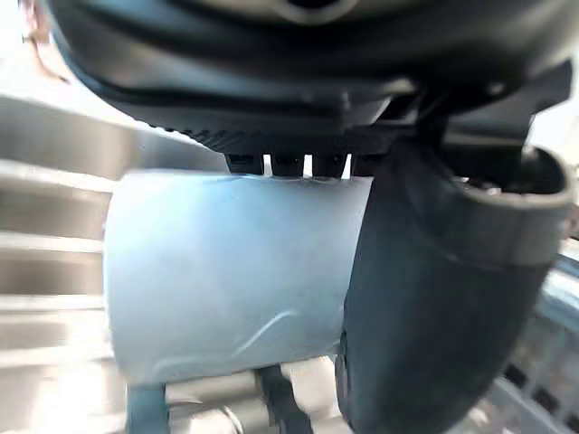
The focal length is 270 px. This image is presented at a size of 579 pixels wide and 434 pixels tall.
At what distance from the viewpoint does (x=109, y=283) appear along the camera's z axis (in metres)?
0.07

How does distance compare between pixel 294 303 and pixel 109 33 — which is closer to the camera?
pixel 109 33

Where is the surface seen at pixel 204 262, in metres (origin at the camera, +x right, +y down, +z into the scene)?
(-0.026, 0.008, 0.072)

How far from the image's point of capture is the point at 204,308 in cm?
7.2

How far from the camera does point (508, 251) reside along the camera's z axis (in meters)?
0.04

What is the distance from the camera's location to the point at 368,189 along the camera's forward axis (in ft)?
0.28

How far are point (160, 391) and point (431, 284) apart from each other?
3.45 inches

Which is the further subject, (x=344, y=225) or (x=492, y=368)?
(x=344, y=225)

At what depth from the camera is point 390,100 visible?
0.05 m

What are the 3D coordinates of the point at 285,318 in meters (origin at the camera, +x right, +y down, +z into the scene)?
(-0.005, 0.025, 0.076)

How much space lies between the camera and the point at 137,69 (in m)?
0.04

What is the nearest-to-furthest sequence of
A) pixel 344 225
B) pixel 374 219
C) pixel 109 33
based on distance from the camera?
pixel 109 33
pixel 374 219
pixel 344 225

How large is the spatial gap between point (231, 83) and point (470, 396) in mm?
80

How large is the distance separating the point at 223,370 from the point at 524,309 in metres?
0.07

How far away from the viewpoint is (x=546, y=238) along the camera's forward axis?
43 millimetres

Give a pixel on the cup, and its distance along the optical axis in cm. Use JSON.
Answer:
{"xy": [227, 271], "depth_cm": 7.3}

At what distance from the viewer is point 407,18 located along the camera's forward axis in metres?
0.04
